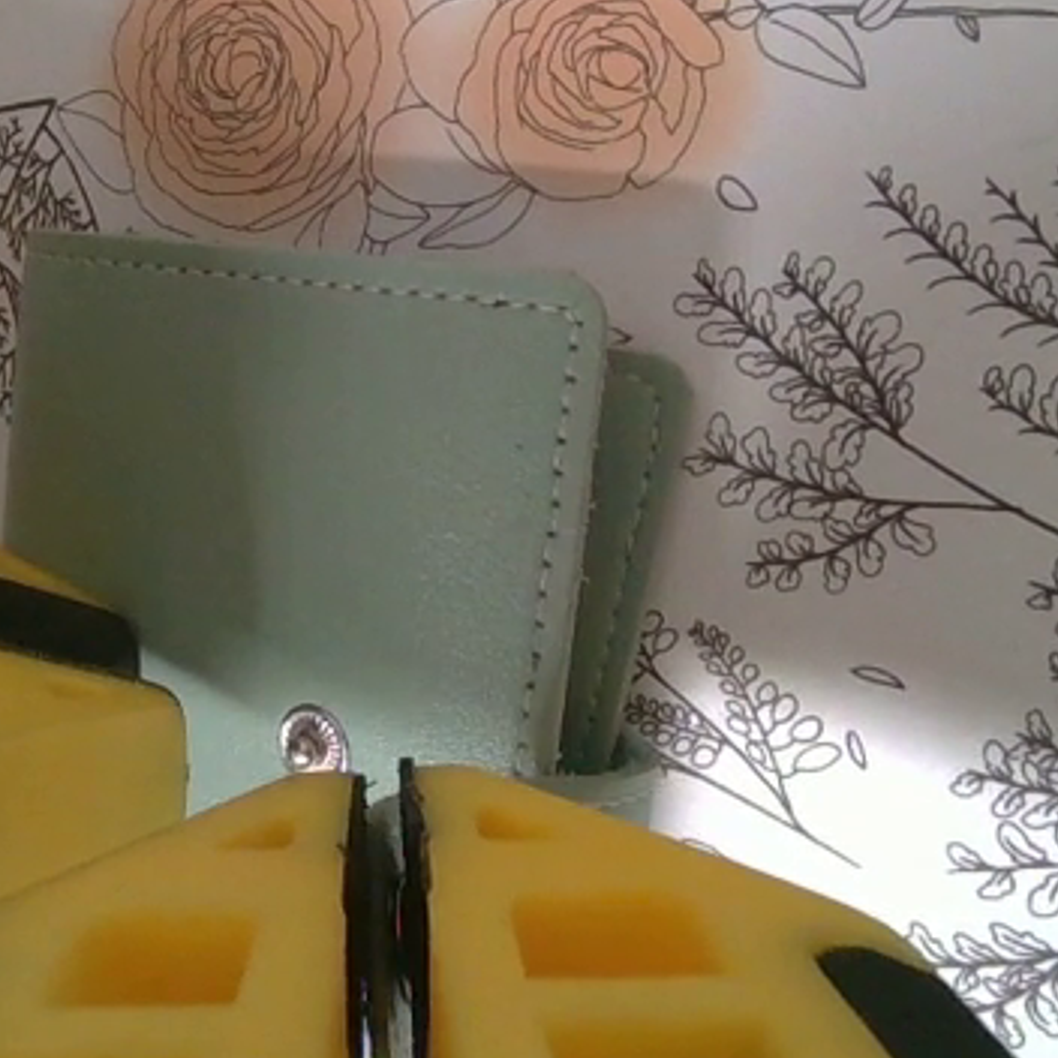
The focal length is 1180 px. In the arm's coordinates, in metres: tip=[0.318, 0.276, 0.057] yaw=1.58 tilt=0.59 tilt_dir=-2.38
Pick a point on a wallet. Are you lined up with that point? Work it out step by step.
Wallet: pixel (365, 482)
Where the gripper would land: (492, 722)
Offset right in the image ≈ -0.013 m
Offset up in the image ≈ 0.024 m
Image right, in the arm's axes = (cos(yaw), sin(yaw)) = (cos(1.58), sin(1.58)) = (-0.009, 1.000)
Image up, in the arm's axes = (-sin(yaw), cos(yaw)) = (-1.000, -0.009)
Move = offset right × image right + offset up × image up = -0.013 × (-0.009, 1.000) + 0.024 × (-1.000, -0.009) = (-0.024, -0.013) m
Target = tip + move = (0.318, 0.276) + (-0.024, -0.013) = (0.294, 0.263) m
Length of the move = √((-0.024)² + (-0.013)²) = 0.027 m
Lined up (within 0.02 m)? 0.027 ≥ 0.02, so no
